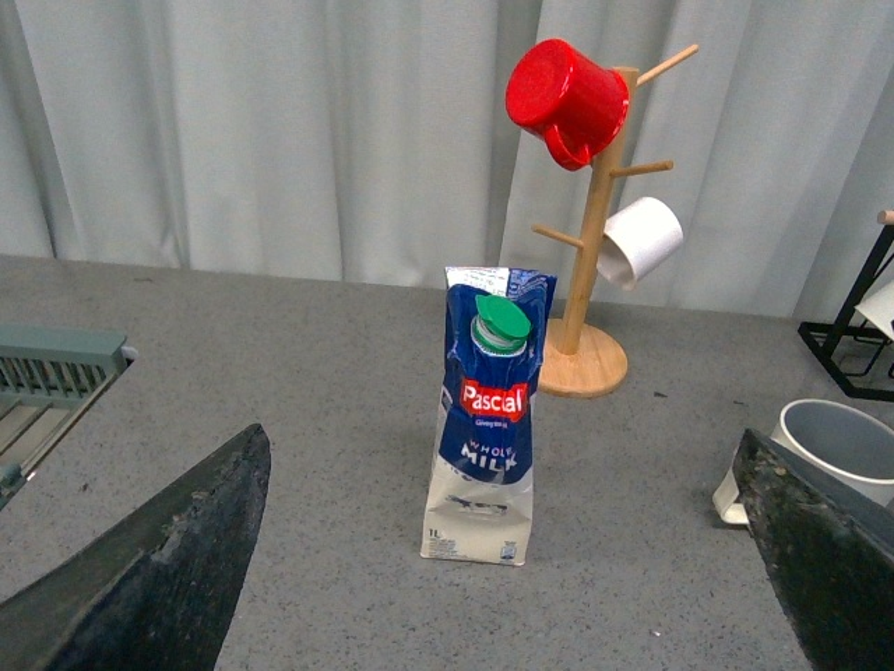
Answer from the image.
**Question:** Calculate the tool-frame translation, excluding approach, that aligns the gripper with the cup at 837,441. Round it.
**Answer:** right by 0.29 metres / down by 0.20 metres

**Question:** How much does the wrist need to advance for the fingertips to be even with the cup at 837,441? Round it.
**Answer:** 0.25 metres

